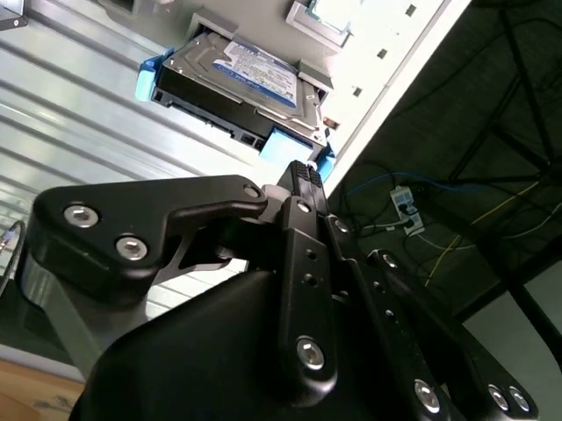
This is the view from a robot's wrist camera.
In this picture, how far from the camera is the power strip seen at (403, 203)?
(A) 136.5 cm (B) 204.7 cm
(A) 136.5 cm
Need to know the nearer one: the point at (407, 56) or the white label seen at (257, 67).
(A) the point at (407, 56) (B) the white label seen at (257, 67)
(B) the white label seen at (257, 67)
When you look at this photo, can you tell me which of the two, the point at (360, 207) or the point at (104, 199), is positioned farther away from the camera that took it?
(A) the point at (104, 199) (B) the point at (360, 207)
(B) the point at (360, 207)
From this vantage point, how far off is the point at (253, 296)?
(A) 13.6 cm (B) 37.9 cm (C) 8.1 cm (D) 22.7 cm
(C) 8.1 cm
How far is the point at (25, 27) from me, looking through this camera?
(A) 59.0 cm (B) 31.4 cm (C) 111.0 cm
(B) 31.4 cm
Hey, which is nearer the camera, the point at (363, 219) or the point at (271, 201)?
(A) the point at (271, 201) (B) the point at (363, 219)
(A) the point at (271, 201)
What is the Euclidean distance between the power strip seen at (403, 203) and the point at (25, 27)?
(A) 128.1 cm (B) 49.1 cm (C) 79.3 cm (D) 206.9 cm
(A) 128.1 cm
